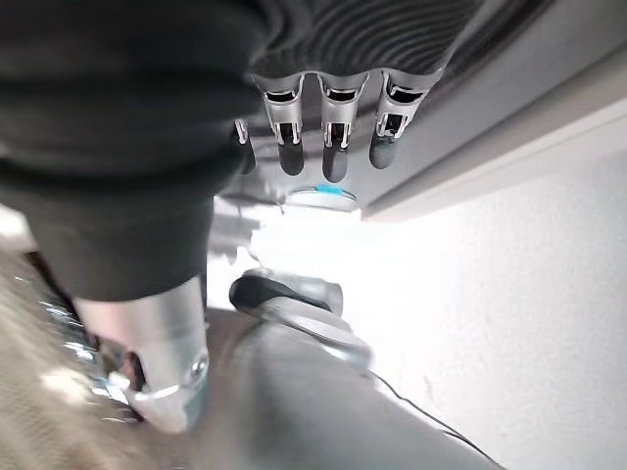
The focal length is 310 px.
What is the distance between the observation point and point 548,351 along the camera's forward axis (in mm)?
669

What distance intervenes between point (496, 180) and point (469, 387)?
0.526 m

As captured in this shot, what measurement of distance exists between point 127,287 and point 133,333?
1.5 centimetres

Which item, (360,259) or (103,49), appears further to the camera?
(360,259)

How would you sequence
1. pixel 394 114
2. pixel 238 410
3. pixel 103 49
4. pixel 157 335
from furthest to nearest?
pixel 238 410, pixel 394 114, pixel 157 335, pixel 103 49

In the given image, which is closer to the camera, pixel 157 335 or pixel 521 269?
pixel 157 335

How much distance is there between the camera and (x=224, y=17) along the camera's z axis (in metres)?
0.048

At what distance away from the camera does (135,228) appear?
6.5cm

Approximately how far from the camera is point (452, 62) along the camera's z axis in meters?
0.184

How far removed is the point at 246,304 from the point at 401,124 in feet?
1.481

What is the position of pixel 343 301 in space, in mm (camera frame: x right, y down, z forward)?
(92, 106, 637)

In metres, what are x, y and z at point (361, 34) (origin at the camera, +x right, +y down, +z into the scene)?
(0.014, -0.048, 0.069)

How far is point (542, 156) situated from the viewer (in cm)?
23.2

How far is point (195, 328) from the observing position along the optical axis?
92mm

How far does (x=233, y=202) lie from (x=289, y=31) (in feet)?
1.929

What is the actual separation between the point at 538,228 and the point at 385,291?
373mm

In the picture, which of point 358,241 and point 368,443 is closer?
point 368,443

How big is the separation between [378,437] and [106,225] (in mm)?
143

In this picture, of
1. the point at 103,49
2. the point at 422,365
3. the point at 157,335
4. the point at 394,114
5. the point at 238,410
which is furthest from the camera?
the point at 422,365

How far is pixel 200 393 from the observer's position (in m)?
0.117

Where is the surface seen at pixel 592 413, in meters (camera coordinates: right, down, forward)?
(0.647, 0.361, 0.672)

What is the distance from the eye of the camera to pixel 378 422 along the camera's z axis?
153 mm

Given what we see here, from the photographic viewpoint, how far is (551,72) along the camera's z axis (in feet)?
0.596
